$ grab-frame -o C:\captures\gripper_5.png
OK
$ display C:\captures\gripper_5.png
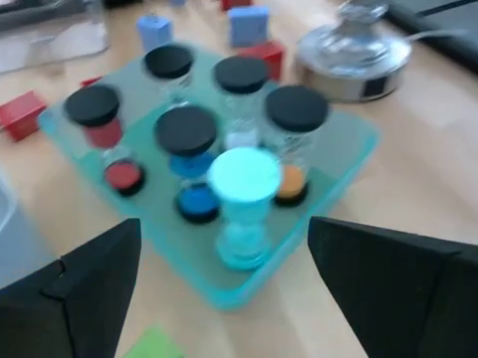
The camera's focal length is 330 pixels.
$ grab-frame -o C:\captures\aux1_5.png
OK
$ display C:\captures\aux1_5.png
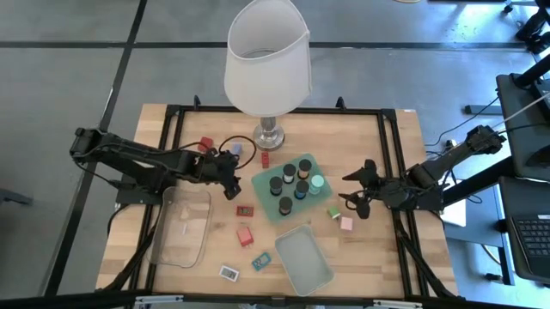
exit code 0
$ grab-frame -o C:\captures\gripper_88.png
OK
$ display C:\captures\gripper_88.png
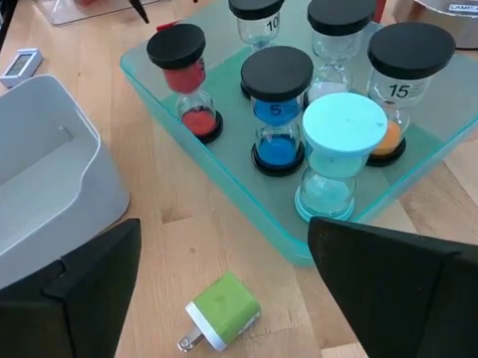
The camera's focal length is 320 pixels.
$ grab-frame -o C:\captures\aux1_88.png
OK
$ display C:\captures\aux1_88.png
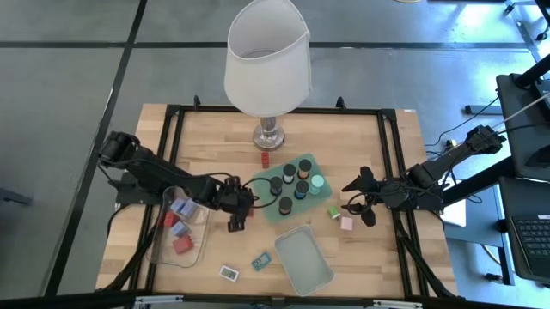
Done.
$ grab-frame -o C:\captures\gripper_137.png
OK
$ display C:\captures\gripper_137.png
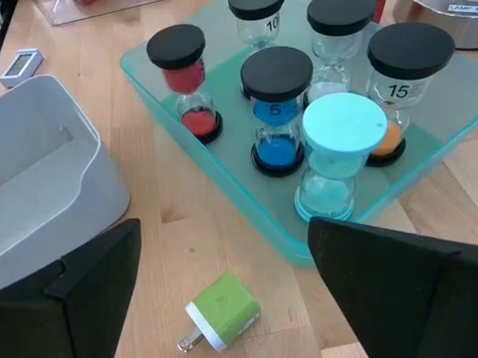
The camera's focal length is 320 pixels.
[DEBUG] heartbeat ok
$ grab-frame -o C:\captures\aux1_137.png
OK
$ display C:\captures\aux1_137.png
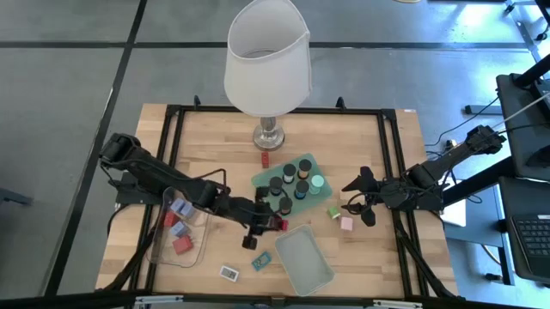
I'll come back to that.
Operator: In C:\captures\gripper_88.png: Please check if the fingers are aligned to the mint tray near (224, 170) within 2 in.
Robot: yes
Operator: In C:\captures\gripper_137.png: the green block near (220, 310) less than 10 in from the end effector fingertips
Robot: yes
